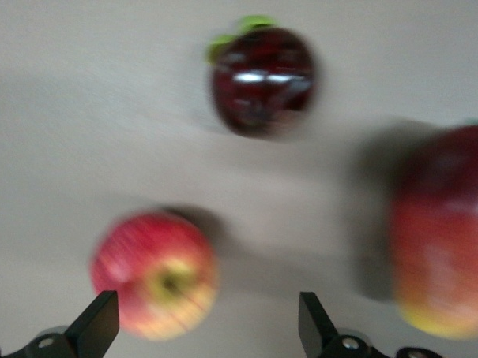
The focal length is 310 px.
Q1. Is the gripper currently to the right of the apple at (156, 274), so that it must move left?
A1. yes

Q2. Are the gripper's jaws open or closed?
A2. The gripper is open, with a wide gap between its two jaws.

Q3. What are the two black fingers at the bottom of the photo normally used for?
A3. They are normally used for grasping and holding objects.

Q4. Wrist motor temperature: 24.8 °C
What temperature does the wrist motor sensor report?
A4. The wrist motor sensor reports 24.8 °C.

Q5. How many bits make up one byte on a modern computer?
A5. Eight bits

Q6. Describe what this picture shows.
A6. A blurry view of a pale surface shows a red and yellow apple, a shiny dark red object with a bright green top, and a large red and yellow fruit-like object at the right edge, with two black gripper fingers at the bottom.

